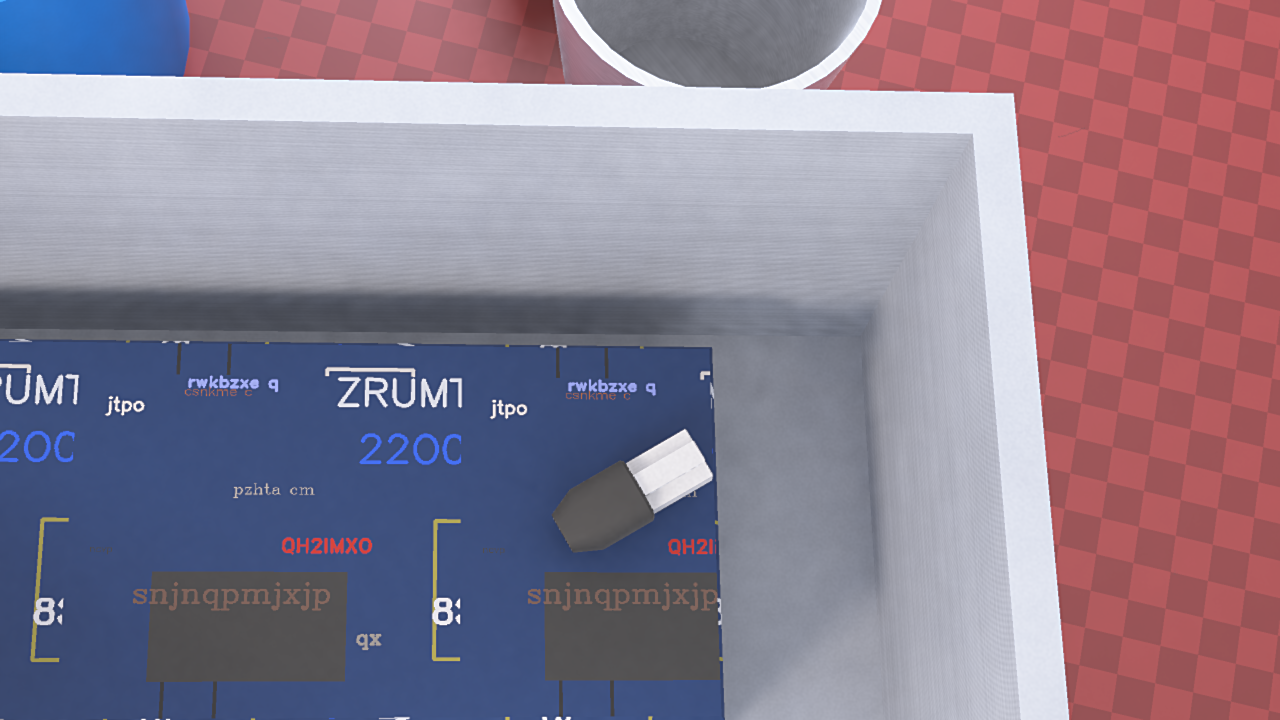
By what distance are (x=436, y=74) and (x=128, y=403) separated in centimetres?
12.9

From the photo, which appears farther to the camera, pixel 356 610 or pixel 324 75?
pixel 324 75

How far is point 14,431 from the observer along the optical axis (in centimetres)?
46.6

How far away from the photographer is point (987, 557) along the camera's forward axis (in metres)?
0.411

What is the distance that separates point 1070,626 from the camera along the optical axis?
518 millimetres

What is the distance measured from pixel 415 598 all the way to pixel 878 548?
0.115 m

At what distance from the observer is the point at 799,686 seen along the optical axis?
504mm

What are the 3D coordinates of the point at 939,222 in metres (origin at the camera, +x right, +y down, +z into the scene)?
(0.062, -0.029, 0.452)

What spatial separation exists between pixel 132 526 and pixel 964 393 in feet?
0.582

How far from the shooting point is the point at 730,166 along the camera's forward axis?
43.6 cm

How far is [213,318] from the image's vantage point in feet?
1.678

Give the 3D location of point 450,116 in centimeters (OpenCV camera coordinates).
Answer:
(-3.6, -4.7, 41.5)

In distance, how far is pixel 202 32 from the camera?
548 millimetres

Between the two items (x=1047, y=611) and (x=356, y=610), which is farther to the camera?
(x=356, y=610)

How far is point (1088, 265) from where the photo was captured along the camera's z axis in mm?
550

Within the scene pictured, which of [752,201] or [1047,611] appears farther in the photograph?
[752,201]

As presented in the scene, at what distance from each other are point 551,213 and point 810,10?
0.096 metres
